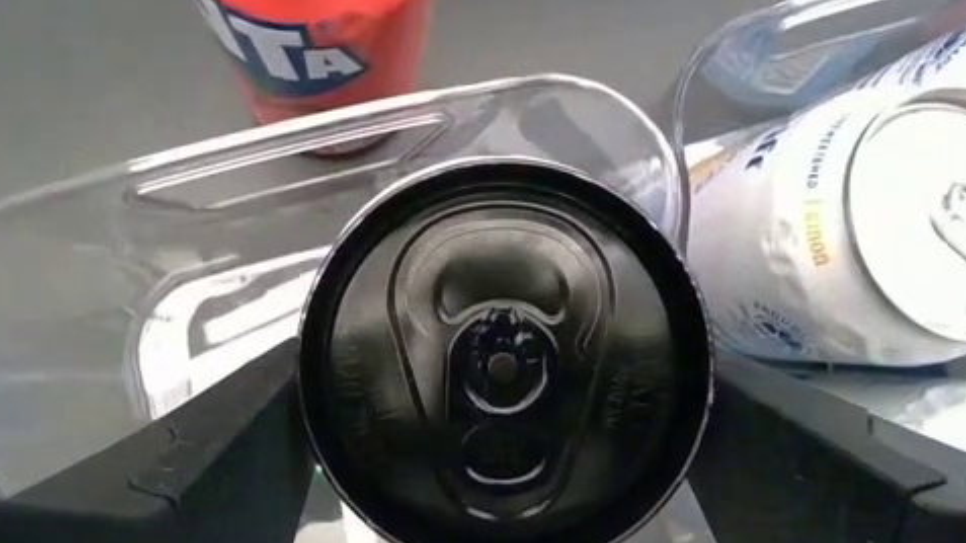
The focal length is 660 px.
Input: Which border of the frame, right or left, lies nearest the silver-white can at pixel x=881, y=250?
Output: Right.
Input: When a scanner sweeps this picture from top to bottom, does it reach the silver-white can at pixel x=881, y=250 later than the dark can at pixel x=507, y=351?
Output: No.
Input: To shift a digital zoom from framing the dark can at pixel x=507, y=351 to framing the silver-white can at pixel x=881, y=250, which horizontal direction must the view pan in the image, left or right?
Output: Right.
